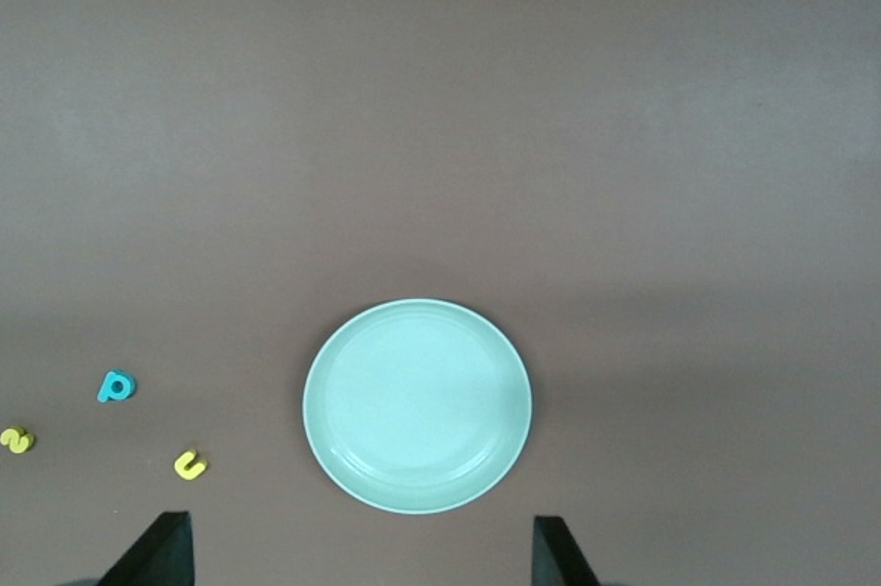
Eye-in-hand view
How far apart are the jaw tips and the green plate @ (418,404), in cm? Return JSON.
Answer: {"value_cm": 35.9}
